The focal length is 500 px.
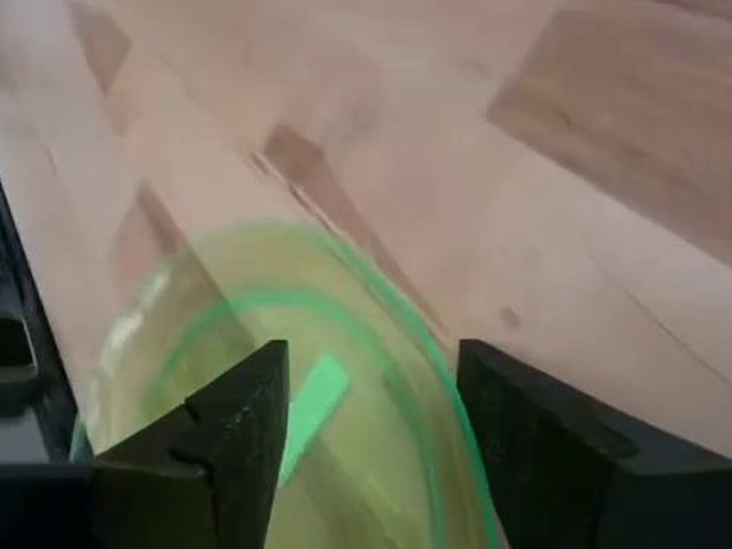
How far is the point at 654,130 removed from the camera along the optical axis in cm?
8.9

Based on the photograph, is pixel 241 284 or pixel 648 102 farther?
pixel 241 284

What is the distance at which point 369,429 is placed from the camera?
0.368 feet

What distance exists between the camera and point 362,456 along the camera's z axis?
11.2 centimetres

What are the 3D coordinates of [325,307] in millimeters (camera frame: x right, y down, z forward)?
(-10, 8, 124)

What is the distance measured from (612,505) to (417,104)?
90mm

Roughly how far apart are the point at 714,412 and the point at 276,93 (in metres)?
0.128

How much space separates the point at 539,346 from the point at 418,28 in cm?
8.0

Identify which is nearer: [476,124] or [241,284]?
[476,124]

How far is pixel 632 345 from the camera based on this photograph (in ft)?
0.282

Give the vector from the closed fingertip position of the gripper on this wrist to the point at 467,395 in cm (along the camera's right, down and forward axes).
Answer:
(1.6, 0.6, -0.8)

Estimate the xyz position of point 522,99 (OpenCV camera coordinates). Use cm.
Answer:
(3.2, -3.6, 10.4)

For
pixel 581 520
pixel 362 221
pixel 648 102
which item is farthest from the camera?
pixel 362 221

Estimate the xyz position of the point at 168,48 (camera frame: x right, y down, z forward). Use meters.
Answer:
(-0.075, -0.086, 0.182)

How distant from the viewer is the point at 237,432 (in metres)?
0.066

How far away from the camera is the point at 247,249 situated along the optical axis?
0.470 ft

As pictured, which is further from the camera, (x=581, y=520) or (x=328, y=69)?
(x=328, y=69)

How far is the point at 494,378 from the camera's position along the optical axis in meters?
0.092

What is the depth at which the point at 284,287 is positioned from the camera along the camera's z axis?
13.3cm

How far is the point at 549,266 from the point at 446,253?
2.2cm

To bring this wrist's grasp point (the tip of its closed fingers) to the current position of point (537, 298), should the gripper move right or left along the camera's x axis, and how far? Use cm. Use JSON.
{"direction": "right", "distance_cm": 2.8}

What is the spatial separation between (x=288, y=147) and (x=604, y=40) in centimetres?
8.0

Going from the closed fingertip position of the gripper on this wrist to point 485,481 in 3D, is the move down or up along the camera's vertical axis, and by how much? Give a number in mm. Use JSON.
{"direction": "down", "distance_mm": 21}

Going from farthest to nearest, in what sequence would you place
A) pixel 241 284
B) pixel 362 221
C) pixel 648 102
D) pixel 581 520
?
1. pixel 241 284
2. pixel 362 221
3. pixel 648 102
4. pixel 581 520

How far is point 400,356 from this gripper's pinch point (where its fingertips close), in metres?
0.004

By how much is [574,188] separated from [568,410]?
0.141 feet

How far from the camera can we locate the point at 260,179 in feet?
0.472
